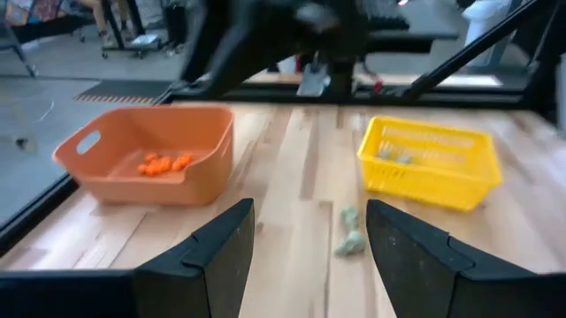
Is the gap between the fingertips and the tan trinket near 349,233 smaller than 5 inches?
no
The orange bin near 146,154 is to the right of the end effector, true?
no
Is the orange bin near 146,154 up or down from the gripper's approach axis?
down
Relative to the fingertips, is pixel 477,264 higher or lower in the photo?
lower
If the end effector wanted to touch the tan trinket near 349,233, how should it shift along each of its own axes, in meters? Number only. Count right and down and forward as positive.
0.058, 0.121, 0.164
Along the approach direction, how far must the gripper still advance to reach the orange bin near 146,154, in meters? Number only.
0.336
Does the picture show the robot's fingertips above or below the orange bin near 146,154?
below
